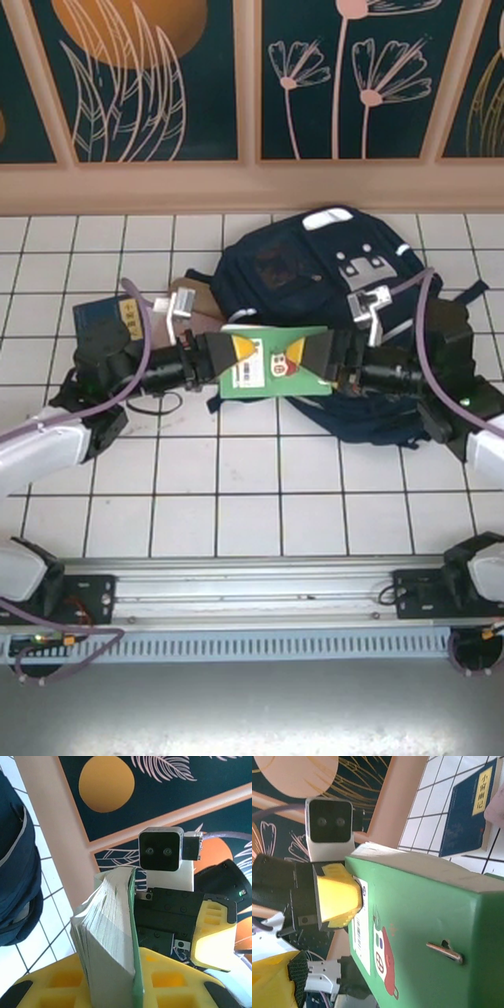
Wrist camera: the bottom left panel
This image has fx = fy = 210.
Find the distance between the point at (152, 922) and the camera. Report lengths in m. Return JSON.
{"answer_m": 0.220}
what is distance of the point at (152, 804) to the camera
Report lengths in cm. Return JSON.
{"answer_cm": 66.8}
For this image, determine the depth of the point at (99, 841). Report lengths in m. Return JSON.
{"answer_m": 0.701}
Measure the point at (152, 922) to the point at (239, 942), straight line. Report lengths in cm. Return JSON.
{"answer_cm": 65.5}
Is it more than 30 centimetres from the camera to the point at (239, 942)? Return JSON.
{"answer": true}
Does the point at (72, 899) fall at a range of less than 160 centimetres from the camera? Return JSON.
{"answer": true}
